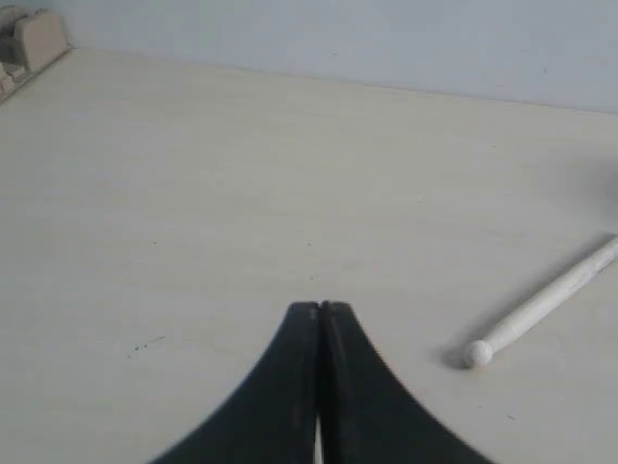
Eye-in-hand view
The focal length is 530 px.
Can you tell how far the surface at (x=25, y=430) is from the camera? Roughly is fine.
The depth of the surface at (x=25, y=430) is 0.29 m.
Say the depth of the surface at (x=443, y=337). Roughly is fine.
Measured from the camera, the surface at (x=443, y=337) is 0.36 m away.
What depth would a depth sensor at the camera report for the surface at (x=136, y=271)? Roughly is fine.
The surface at (x=136, y=271) sits 0.38 m from the camera.
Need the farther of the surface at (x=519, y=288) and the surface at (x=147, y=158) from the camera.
Comparing how far the surface at (x=519, y=288) and the surface at (x=147, y=158) are from the camera, the farther is the surface at (x=147, y=158).
